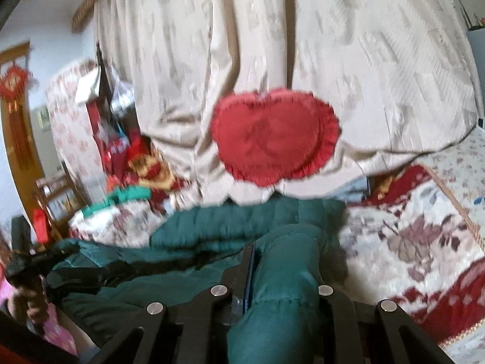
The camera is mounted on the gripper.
<question>Would you mind estimating how wide the red heart-shaped frilled pillow located at x=278, y=134 is?</question>
<answer>11.5 inches.</answer>
<question>please estimate depth for the red heart-shaped frilled pillow located at x=278, y=134</question>
<answer>25.4 inches.</answer>
